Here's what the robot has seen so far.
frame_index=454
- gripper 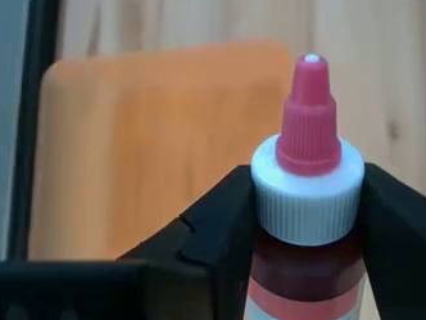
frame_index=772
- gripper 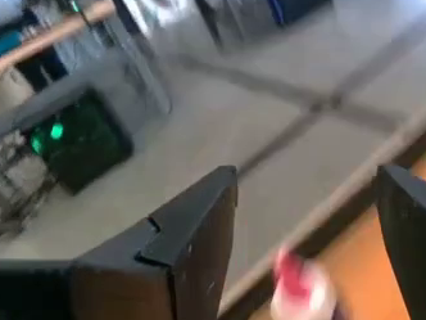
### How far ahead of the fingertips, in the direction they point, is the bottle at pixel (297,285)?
2 in.

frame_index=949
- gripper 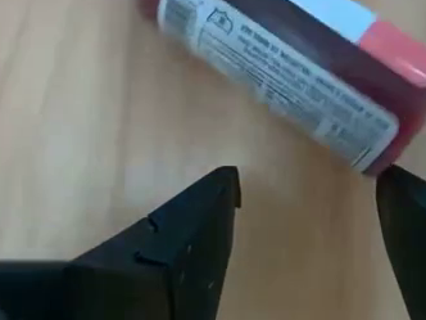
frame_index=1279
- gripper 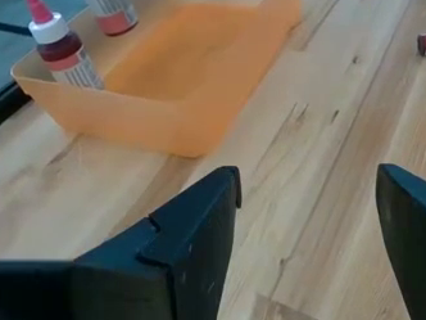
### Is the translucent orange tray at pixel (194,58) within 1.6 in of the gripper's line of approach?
No.

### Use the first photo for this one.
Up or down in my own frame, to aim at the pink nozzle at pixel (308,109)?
Up.

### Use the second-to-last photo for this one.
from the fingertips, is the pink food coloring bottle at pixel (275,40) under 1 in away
No.

